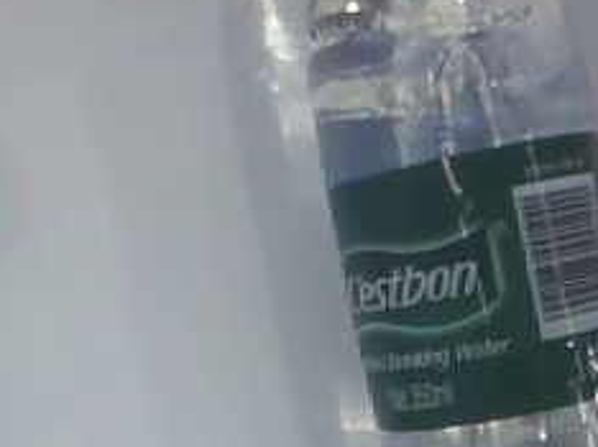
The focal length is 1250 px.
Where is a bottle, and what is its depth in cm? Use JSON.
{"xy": [448, 72], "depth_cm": 26.2}
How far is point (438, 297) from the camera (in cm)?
26.1
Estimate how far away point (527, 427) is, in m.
0.259
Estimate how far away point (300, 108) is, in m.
0.309
